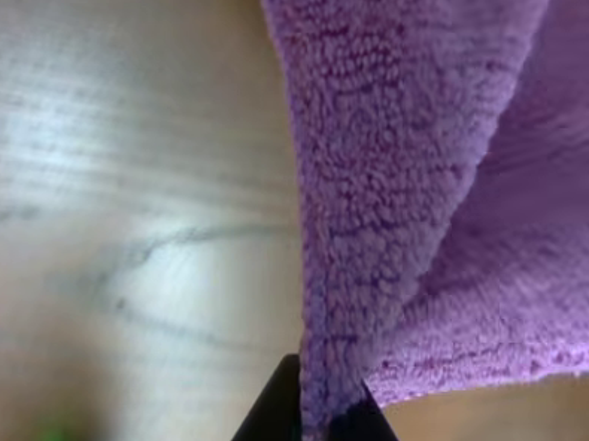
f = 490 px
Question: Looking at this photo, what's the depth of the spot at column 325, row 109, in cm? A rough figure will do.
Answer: Estimated at 16cm.

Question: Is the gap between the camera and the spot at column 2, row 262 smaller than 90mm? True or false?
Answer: false

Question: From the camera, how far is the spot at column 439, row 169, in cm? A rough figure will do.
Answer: 18cm from the camera.

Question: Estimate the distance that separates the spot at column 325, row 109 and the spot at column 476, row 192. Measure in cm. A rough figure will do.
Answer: Just about 7cm.

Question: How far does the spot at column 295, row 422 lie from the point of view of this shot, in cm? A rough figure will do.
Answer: About 7cm from the camera.

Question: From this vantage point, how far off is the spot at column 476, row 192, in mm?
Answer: 189mm, roughly.

